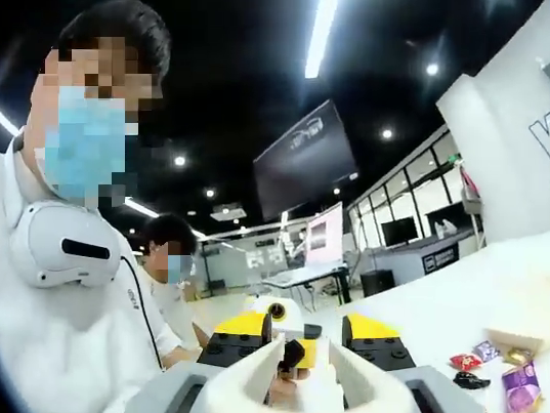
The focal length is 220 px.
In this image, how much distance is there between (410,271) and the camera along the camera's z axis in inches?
78.58

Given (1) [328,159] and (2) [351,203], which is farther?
(2) [351,203]

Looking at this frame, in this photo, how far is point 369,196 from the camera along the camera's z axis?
5295 mm

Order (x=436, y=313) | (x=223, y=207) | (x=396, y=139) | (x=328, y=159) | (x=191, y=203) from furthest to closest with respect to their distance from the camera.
1. (x=223, y=207)
2. (x=191, y=203)
3. (x=396, y=139)
4. (x=328, y=159)
5. (x=436, y=313)

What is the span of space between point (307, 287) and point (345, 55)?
7.808ft

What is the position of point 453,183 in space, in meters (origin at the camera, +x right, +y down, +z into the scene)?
(3.119, -0.456, 2.879)

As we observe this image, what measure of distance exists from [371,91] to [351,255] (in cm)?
334.1

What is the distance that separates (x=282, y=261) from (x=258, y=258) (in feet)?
1.89

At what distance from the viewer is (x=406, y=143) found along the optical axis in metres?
3.65

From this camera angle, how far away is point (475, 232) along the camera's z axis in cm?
173.8

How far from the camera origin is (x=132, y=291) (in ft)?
0.92

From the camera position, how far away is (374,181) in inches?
200.51

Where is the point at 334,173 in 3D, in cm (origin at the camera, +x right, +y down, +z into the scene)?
(22.0, -12.4, 78.4)

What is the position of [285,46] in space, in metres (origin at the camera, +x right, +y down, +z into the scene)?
(0.046, -1.658, 1.803)

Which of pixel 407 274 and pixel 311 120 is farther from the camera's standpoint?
pixel 407 274

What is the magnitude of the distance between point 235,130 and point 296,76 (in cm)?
120.7

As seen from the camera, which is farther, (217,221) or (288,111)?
(217,221)

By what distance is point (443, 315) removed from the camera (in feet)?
0.98

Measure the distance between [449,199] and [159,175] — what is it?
536.9 cm

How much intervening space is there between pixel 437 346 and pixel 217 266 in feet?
17.81

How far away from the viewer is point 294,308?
256mm

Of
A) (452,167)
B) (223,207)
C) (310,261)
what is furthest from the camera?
(223,207)

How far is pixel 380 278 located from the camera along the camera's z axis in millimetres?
2467
